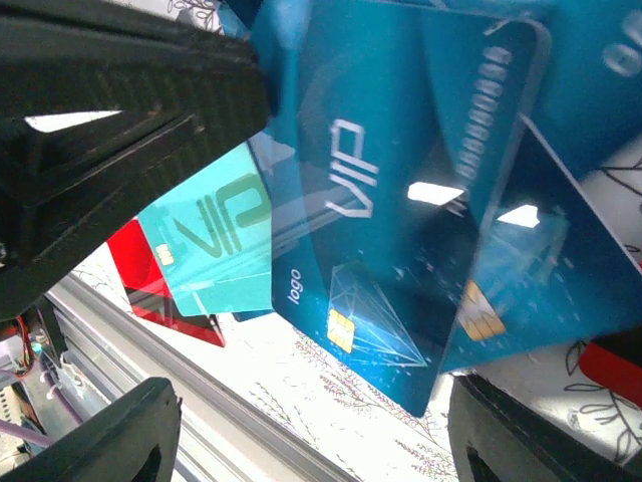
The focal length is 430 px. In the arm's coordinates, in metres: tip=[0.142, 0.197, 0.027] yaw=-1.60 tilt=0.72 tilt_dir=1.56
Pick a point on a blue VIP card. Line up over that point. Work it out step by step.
Blue VIP card: at (560, 288)
Going straight down, the gripper lands at: (363, 360)
Offset right in the picture ≈ 0.037 m
Offset up in the picture ≈ 0.035 m
Picture right, in the arm's axes = (cos(yaw), sin(yaw)) = (cos(-1.60), sin(-1.60)) = (-0.029, -1.000)
Picture up, in the arm's axes = (-sin(yaw), cos(yaw)) = (1.000, -0.029)
Move = offset right × picture right + offset up × picture up = 0.037 × (-0.029, -1.000) + 0.035 × (1.000, -0.029) = (0.034, -0.038) m
New position = tip + move = (0.142, 0.197) + (0.034, -0.038) = (0.176, 0.159) m
Length of the move = √(0.034² + (-0.038)²) = 0.051 m
Lined up to begin with (within 0.02 m)? 0.051 ≥ 0.02, so no
